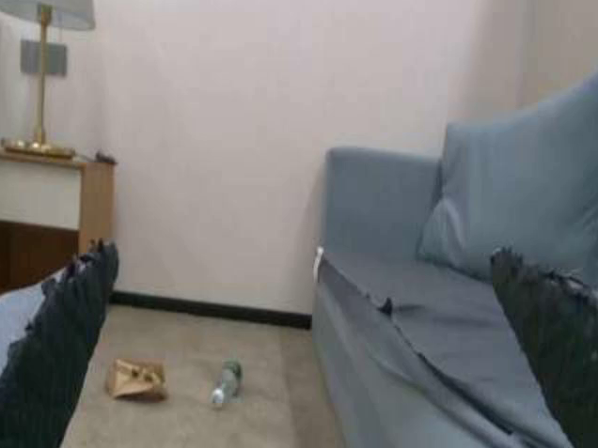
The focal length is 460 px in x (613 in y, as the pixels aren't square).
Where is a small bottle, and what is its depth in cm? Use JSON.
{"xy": [230, 376], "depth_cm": 128.9}
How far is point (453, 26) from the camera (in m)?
1.812
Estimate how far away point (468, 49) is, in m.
1.826
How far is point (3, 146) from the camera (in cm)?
145.3
